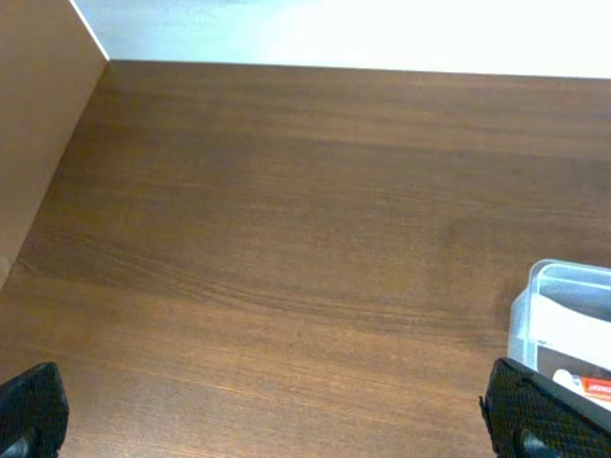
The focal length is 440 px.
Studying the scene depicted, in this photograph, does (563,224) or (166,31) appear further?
(166,31)

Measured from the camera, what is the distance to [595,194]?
58.5 cm

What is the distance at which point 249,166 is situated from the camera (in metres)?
0.659

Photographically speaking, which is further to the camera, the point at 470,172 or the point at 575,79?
the point at 575,79

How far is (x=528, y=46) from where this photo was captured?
0.636m

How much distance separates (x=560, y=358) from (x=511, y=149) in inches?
11.29

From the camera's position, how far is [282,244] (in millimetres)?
597

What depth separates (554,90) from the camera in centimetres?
66.3

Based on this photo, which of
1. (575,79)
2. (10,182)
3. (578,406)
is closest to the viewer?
(578,406)

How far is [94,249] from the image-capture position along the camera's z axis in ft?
2.047

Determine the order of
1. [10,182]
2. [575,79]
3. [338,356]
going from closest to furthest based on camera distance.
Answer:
[338,356] < [10,182] < [575,79]

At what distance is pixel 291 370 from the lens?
0.524 metres

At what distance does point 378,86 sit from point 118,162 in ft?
1.430

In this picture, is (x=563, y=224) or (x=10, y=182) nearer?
(x=563, y=224)

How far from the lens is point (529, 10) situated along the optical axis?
585 millimetres

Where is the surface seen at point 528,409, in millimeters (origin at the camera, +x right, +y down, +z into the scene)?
(41, 33, 82)

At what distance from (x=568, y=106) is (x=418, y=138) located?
22.0 centimetres

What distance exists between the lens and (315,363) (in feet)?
1.720

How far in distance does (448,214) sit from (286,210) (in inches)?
8.66

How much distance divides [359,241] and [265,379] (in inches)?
8.44

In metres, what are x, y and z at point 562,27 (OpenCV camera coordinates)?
(0.344, -0.271, 0.602)

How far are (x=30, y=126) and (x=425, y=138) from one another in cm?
59.6

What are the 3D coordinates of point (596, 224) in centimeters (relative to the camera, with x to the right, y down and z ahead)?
(36.8, -0.6, 56.8)
